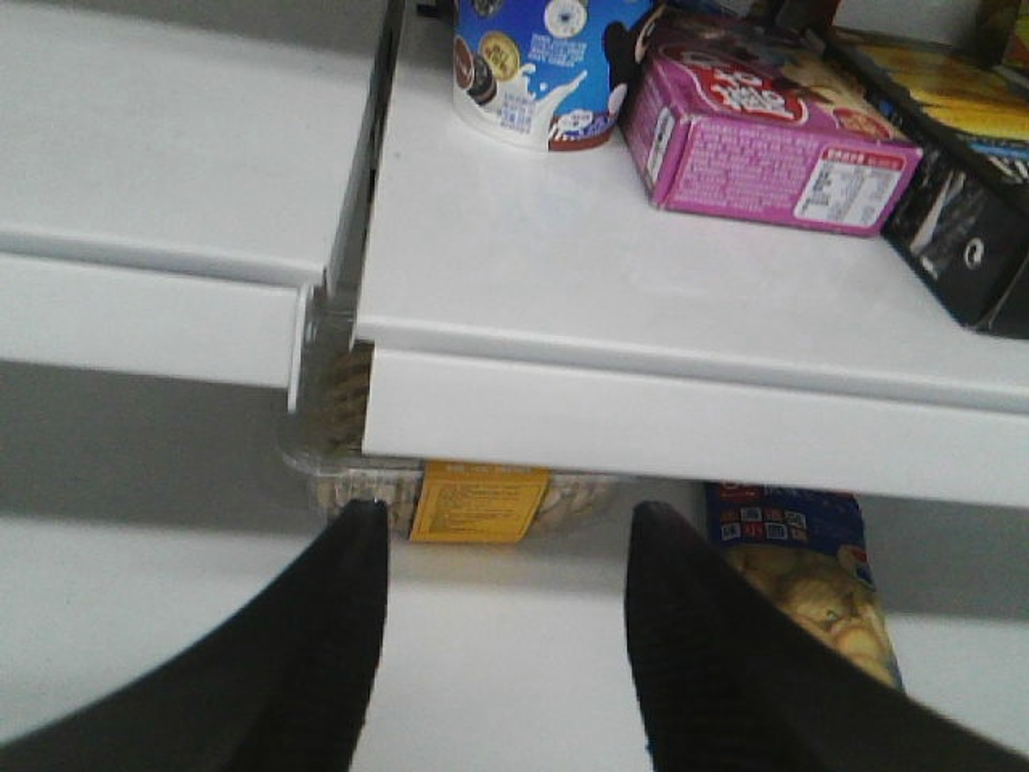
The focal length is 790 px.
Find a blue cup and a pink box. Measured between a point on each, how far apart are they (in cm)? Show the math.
Blue cup: pixel (539, 66), depth ≈ 28.1 cm
Pink box: pixel (756, 121), depth ≈ 26.5 cm
Gap across the image ≈ 7.6 cm
Depth gap = 28.1 − 26.5 = 1.6 cm
Distance = √(gap across the image² + depth gap²) = √(7.6² + 1.6²) = 7.8 cm
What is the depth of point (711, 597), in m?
0.09
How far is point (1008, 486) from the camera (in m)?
0.23
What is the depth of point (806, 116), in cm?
27.9
